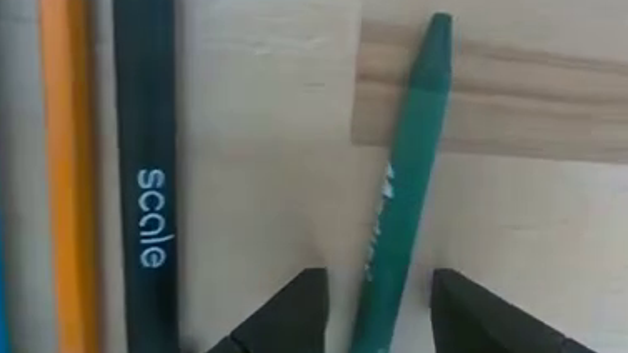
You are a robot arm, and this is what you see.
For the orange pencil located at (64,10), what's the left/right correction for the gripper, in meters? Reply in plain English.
The left/right displacement of the orange pencil located at (64,10) relative to the tool tip is 0.052 meters to the left.
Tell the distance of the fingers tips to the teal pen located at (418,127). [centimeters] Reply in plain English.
The straight-line distance between the gripper tips and the teal pen located at (418,127) is 3.4 centimeters.
